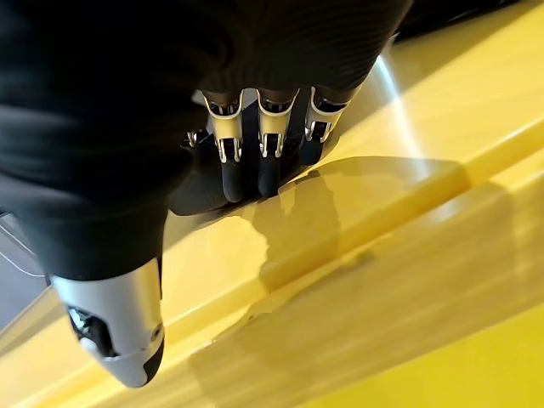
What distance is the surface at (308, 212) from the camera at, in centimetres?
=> Maybe 12.3 cm.
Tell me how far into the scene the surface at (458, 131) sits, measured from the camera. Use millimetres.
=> About 98 mm.
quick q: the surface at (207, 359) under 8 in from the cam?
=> yes
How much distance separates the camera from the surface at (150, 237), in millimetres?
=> 64 mm or so.
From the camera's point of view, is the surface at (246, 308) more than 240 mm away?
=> no
